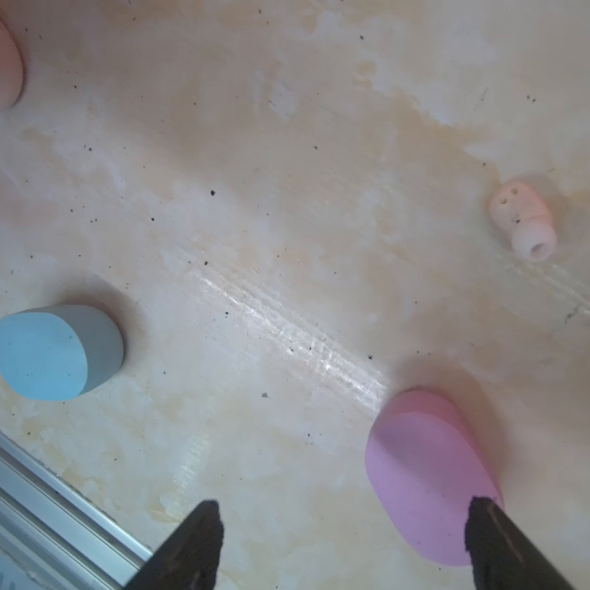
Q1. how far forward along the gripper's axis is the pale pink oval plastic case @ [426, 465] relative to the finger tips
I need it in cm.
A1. 3.3

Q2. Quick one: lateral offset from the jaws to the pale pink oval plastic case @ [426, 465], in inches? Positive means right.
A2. +1.2

